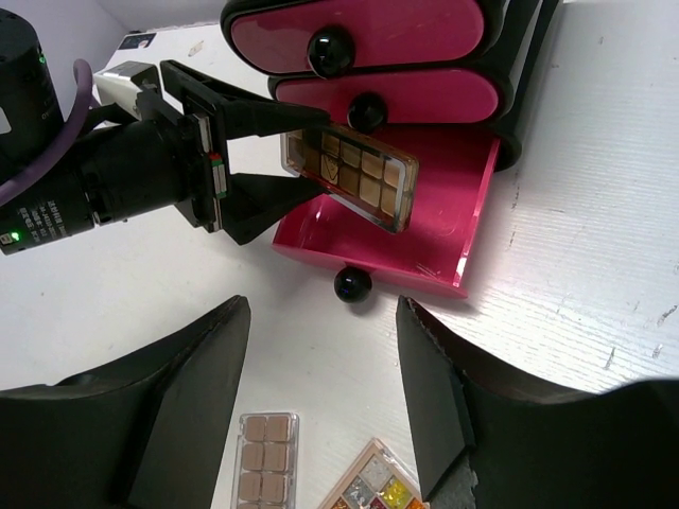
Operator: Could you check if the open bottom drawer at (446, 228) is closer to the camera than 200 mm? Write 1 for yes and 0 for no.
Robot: 0
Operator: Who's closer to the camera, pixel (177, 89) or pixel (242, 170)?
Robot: Pixel (177, 89)
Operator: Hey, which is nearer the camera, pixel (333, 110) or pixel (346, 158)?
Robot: Pixel (346, 158)
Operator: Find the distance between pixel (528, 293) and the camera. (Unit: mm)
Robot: 293 mm
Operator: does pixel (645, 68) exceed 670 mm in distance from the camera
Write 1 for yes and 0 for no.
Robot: 0
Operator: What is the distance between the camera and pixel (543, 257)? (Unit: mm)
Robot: 298 mm
